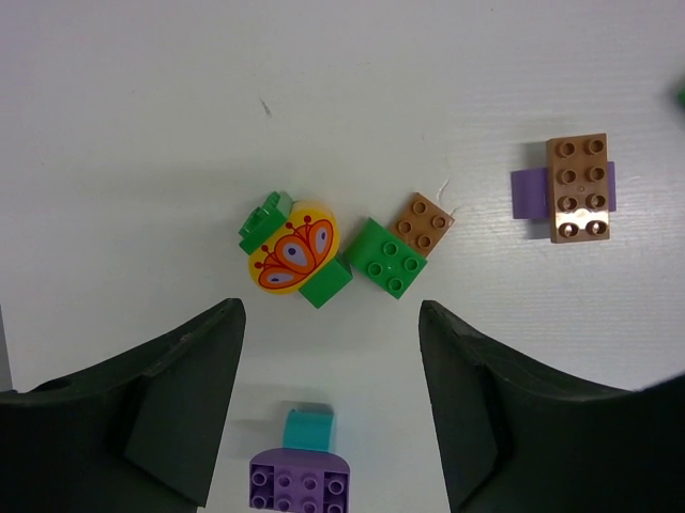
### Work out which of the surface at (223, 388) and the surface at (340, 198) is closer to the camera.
The surface at (223, 388).

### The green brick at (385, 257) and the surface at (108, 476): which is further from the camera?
The green brick at (385, 257).

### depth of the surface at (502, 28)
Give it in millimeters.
Approximately 268 millimeters.

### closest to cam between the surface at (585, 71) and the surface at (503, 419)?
The surface at (503, 419).

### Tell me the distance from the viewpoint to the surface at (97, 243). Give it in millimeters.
Approximately 316 millimeters.

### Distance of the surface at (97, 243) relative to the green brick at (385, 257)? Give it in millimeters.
Approximately 221 millimeters.

